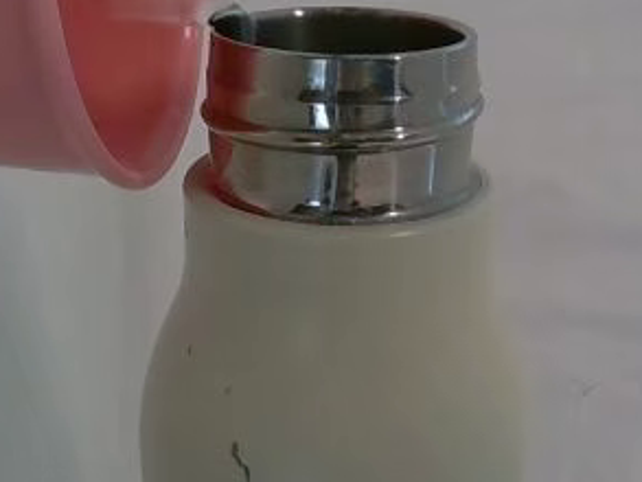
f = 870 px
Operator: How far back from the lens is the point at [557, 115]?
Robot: 19.8 inches.
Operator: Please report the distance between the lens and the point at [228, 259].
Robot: Estimated at 4.9 inches.
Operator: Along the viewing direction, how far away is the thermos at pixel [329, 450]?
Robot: Roughly 4.8 inches from the viewpoint.
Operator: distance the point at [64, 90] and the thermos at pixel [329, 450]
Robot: 2.4 inches or so.
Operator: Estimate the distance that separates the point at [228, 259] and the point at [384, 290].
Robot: That's roughly 0.9 inches.
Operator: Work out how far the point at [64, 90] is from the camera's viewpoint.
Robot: I'd say 4.4 inches.
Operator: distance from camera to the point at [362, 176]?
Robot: 4.5 inches from the camera.
